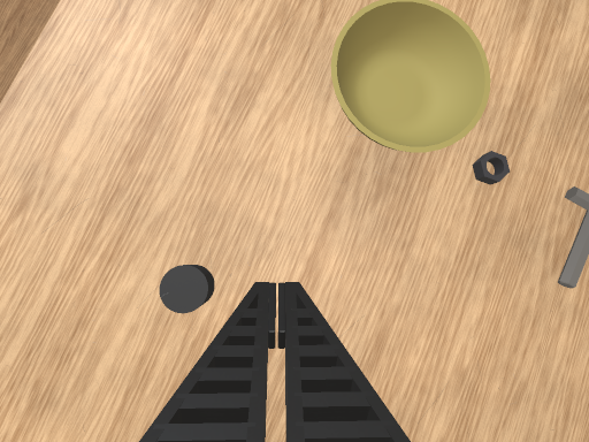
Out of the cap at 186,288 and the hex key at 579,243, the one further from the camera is the hex key.
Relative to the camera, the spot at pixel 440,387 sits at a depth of 7.7 inches.
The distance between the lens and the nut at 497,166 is 8.2 inches.
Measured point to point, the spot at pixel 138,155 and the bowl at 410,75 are 6.4 inches apart.
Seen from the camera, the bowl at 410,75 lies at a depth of 8.3 inches.
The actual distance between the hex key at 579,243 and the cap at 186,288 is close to 8.7 inches.
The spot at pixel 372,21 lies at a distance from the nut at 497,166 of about 4.3 inches.
